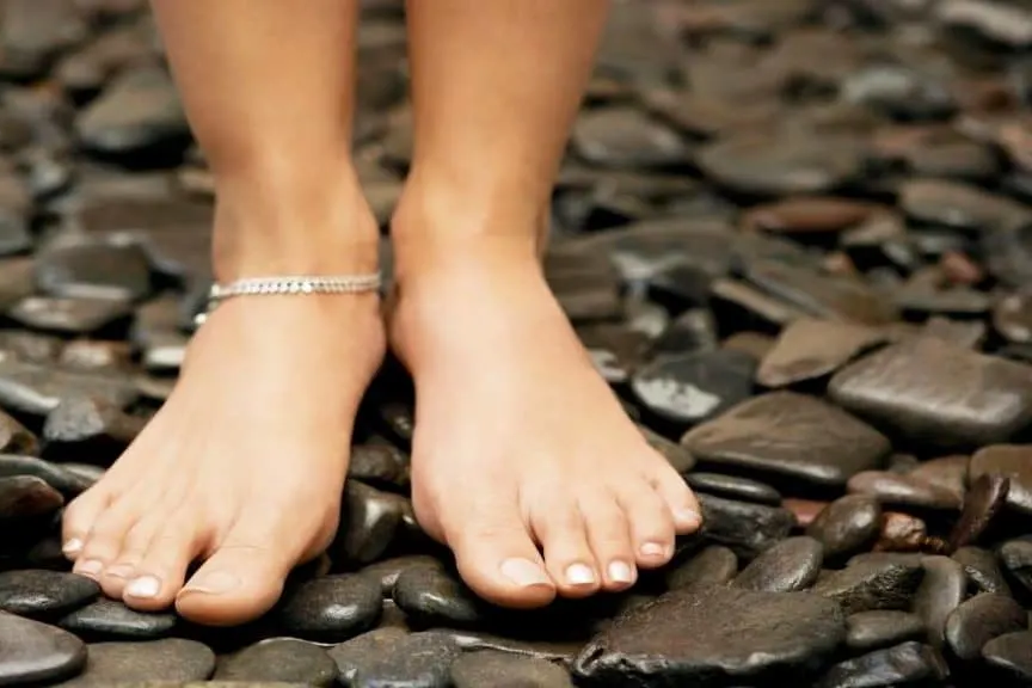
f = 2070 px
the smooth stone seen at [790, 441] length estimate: 3.3 in.
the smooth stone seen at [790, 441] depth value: 33.1 in.
